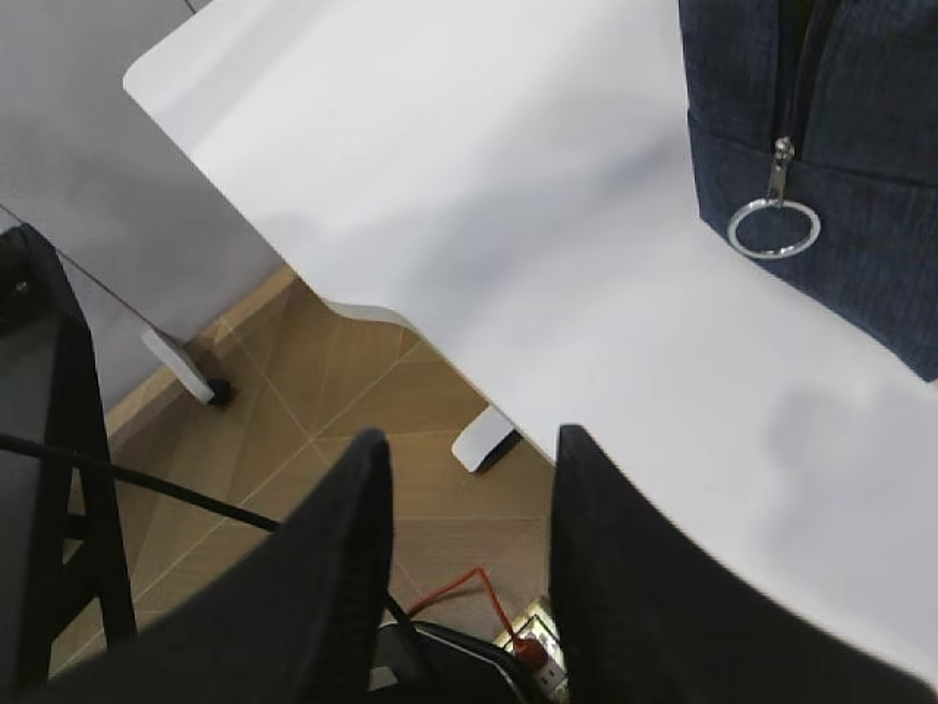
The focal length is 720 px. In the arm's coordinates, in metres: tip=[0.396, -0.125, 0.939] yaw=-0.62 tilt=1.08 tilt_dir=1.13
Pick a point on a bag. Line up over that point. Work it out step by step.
Bag: at (812, 118)
Where the gripper would land: (622, 667)
Offset right in the image ≈ 0.094 m
Offset up in the image ≈ 0.128 m
Image right, in the arm's axes = (cos(yaw), sin(yaw)) = (cos(-0.62), sin(-0.62)) = (0.814, -0.581)
Image up, in the arm's axes = (-sin(yaw), cos(yaw)) = (0.581, 0.814)
Move = offset right × image right + offset up × image up = 0.094 × (0.814, -0.581) + 0.128 × (0.581, 0.814) = (0.151, 0.050) m
Goal = tip + move = (0.396, -0.125) + (0.151, 0.050) = (0.547, -0.075) m
Distance to move = √(0.151² + 0.050²) = 0.159 m
Lined up before the move (within 0.02 m)? 0.159 ≥ 0.02, so no
